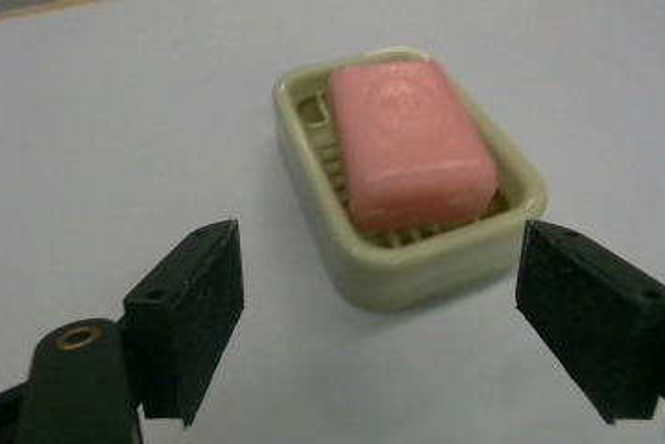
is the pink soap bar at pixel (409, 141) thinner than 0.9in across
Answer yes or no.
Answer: no
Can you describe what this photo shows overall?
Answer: A pink bar of soap rests in a pale green, ridged soap dish on a plain whitish surface. Two dark gripper fingers reach in from the lower left and lower right, on either side of the view.
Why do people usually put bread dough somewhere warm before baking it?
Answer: Warmth helps the yeast work so that the dough rises.
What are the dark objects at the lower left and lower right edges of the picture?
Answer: The gripper's fingers
